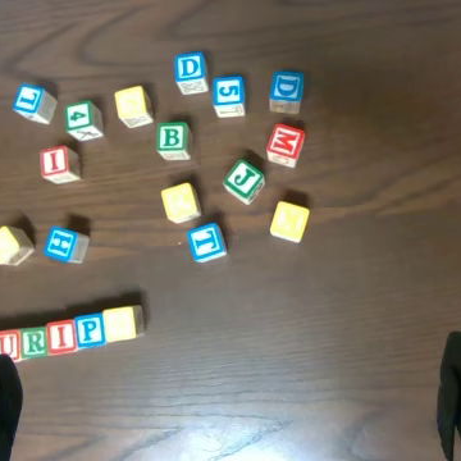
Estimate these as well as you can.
### Quick one: in the image, is the yellow-faced cube at <291, 217> right of the block at <35, 103> or left of it?
[A] left [B] right
B

### To put the block at <35, 103> at the yellow-faced cube at <291, 217>, which way in the frame must it move? Choose up or down.
[A] down [B] up
A

### Is the gripper opening of 4 cm wide enough to fit around the yellow-faced cube at <291, 217>?
[A] No [B] Yes
B

